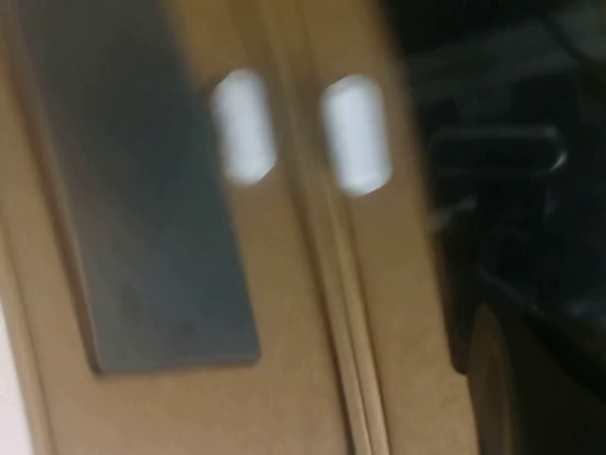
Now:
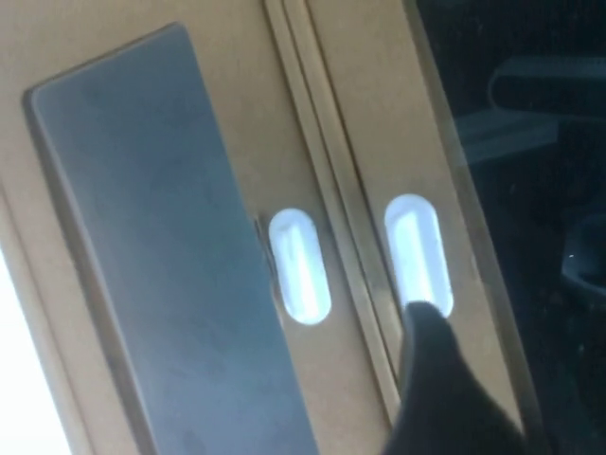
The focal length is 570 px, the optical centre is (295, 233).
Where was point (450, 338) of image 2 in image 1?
on the gripper
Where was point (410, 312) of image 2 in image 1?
on the gripper
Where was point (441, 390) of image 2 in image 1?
on the gripper
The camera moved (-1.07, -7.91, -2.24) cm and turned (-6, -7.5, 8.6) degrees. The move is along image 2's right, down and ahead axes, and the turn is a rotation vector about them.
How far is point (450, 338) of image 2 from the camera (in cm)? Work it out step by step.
Same point in image 1: it moves with the camera, so can't triangulate
Depth ≈ 9.5 cm
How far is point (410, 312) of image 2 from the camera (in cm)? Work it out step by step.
Same point in image 1: it moves with the camera, so can't triangulate
Depth ≈ 11.0 cm
